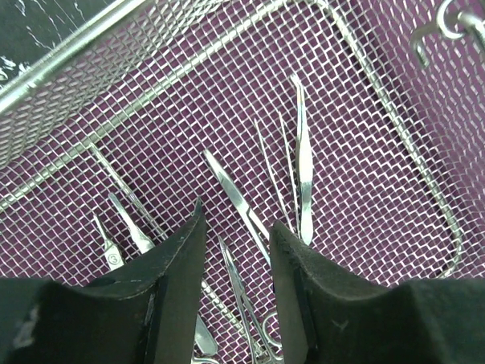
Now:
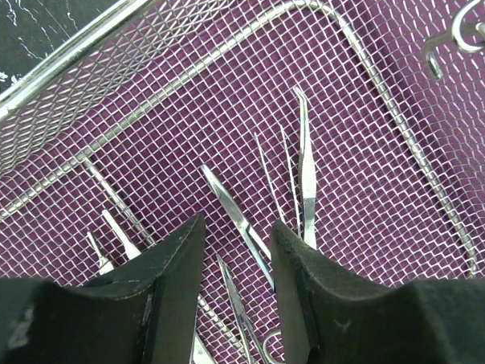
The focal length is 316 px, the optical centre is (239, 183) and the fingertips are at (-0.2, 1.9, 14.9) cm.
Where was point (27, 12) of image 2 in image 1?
[36, 2]
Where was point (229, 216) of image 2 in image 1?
[230, 200]
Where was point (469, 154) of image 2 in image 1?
[453, 140]
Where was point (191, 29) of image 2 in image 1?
[195, 19]
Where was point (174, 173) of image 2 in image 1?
[178, 158]
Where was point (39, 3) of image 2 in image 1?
out of view
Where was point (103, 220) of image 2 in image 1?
[108, 204]
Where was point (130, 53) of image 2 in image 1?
[139, 40]
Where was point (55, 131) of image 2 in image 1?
[63, 117]
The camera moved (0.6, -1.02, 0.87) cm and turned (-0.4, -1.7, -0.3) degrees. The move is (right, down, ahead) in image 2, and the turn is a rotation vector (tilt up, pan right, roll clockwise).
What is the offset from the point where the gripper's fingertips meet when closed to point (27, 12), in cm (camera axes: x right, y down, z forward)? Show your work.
In image 1: (36, 2)
Lens distortion: small
With the camera's turn undone = (36, 2) rotated by (0.4, 1.7, 0.3) degrees = (49, 1)
Parallax in x = 49 − 27 = 22 px
Pixels from centre = 49 − 239 = -190 px
Depth = (focal length × move right − pixels from centre × move ahead) ÷ parallax = (316 × 0.6 − (-190) × 0.87) ÷ 22 = (189.6 − (-165.3)) ÷ 22 = 354.9 ÷ 22 = 16.1 cm
Right of the camera ≈ -11.0 cm
Down from the camera ≈ -8.8 cm
From the fingertips = (right, down, depth) − fingertips = (-11.0, -8.8, 16.1) − (-0.2, 1.9, 14.9) = (-10.8, -10.7, 1.2) cm
Between the fingers? no
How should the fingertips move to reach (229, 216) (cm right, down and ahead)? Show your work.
In image 1: (230, 200)
Lens distortion: small
With the camera's turn undone = (230, 200) rotated by (0.4, 1.7, 0.3) degrees = (239, 198)
Parallax in y = 198 − 216 = -18 px
Pixels from centre = 198 − 183 = 15 px
Depth = (focal length × move down − pixels from centre × move ahead) ÷ parallax = (316 × (-1.02) − 15 × 0.87) ÷ (-18) = (-322.32 − 13.05) ÷ (-18) = -335.37 ÷ (-18) = 18.6 cm
Right of the camera = (x − centre x) × depth ÷ focal length = (229 − 239) × 18.6 ÷ 316 = -0.6 cm
Down from the camera = (y − centre y) × depth ÷ focal length = (216 − 183) × 18.6 ÷ 316 = 1.9 cm
From the fingertips = (right, down, depth) − fingertips = (-0.6, 1.9, 18.6) − (-0.2, 1.9, 14.9) = (-0.4, 0.0, 3.7) cm
Between the fingers? no
